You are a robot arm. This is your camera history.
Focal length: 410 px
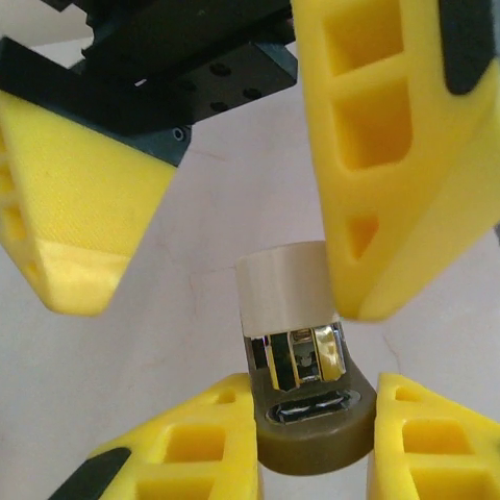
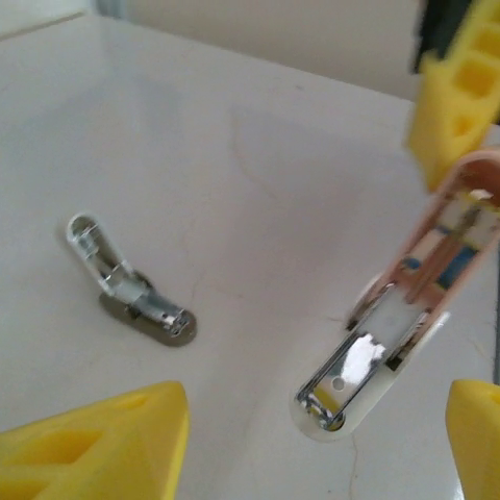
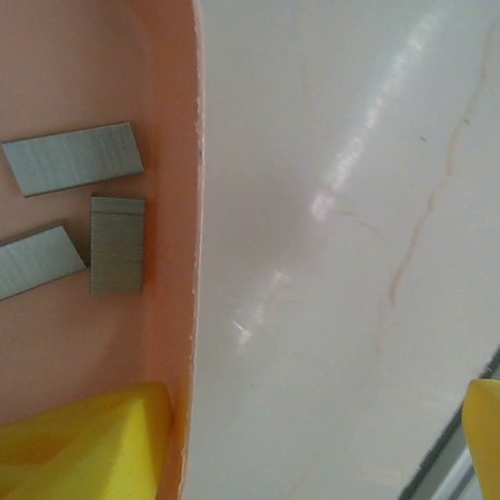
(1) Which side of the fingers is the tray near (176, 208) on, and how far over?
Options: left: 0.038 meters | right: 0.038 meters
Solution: left: 0.038 meters
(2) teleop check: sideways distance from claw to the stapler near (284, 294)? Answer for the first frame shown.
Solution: left: 0.006 meters
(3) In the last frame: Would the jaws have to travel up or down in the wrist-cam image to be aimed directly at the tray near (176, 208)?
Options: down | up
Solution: up
